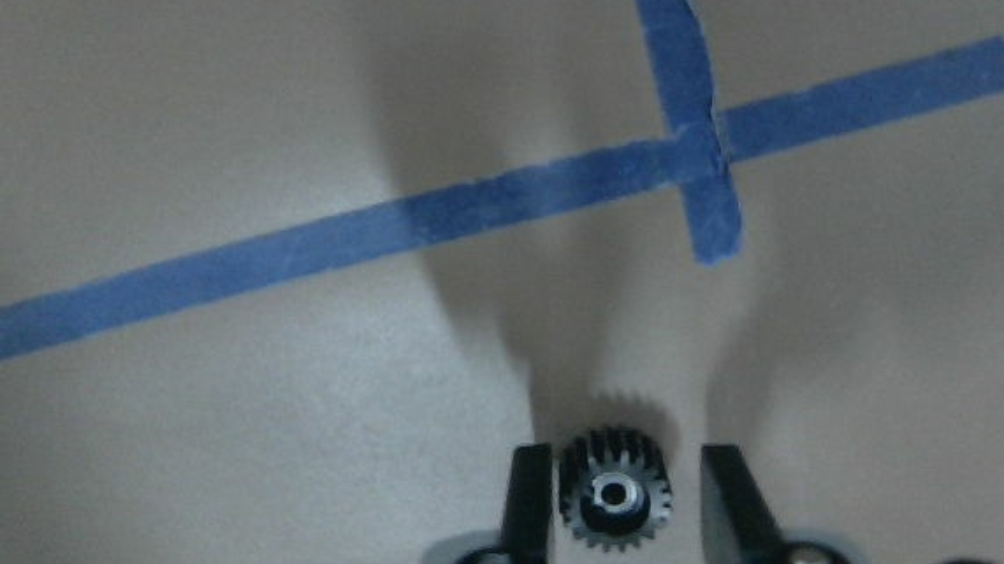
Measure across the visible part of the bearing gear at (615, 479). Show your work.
Actual span ≈ 2.2 cm
Edges: (615, 427), (615, 547)
Apparent span = 547 - 427 = 120 px
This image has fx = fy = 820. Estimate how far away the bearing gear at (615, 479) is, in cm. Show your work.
Distance from the camera = focal length × actual span / apparent span = 820 × 2.2 / 120 = 15.0 cm
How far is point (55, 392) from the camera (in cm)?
15.9
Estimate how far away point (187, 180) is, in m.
0.146
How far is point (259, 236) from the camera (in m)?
0.150
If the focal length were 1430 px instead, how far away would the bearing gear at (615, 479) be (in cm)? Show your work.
Distance from the camera = focal length × actual span / apparent span = 1430 × 2.2 / 120 = 26.2 cm
